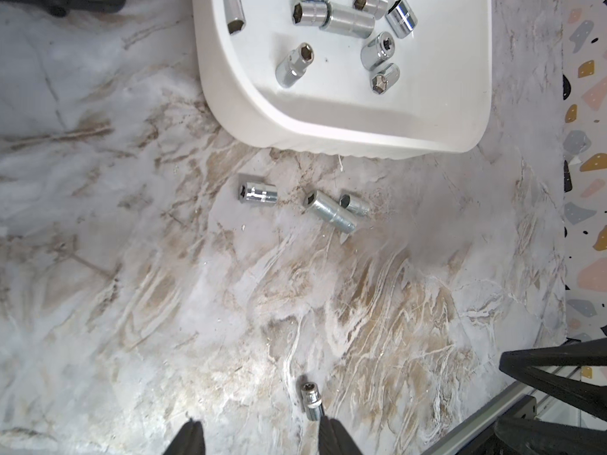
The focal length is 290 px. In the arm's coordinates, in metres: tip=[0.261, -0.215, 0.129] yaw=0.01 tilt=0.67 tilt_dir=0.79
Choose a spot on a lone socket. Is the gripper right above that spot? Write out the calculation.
Lone socket: at (312, 400)
Spot straight below the gripper: (179, 348)
Gap right in the image ~ 0.102 m
Gap up in the image ~ -0.050 m
Image right, in the arm's axes = (cos(yaw), sin(yaw)) = (cos(0.01), sin(0.01)) = (1.000, 0.010)
Image up, in the arm's axes = (-sin(yaw), cos(yaw)) = (-0.010, 1.000)
Move = gap right * image right + gap up * image up = 0.102 * (1.000, 0.010) + (-0.050) * (-0.010, 1.000) = (0.102, -0.049) m
Goal = tip + move = (0.261, -0.215) + (0.102, -0.049) = (0.363, -0.264) m
Distance to move = sqrt(0.102**2 + (-0.049)**2) = 0.113 m
Lined up (within 0.02 m)? 0.113 >= 0.02, so no
